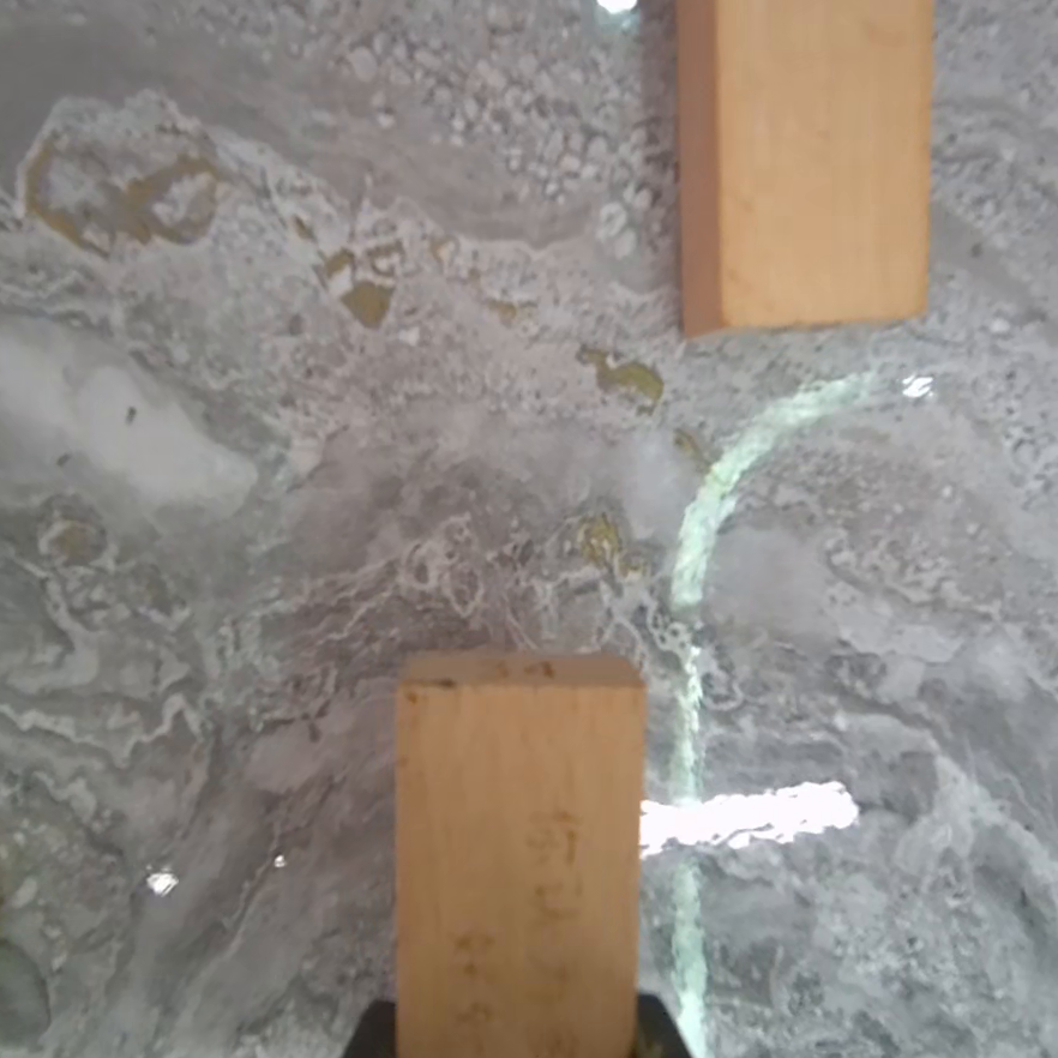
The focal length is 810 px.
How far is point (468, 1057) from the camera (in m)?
0.081
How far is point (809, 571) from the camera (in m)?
0.110
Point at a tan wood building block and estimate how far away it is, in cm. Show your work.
Pixel: (520, 737)
Edges: (396, 981), (635, 984)
Span in the image = √((635 - 396)² + (984 - 981)²) = 239 px
Physical span ≈ 2.4 cm
Depth = focal length × physical span / span in the image = 810 × 2.4 / 239 = 8.1 cm
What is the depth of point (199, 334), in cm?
9.6
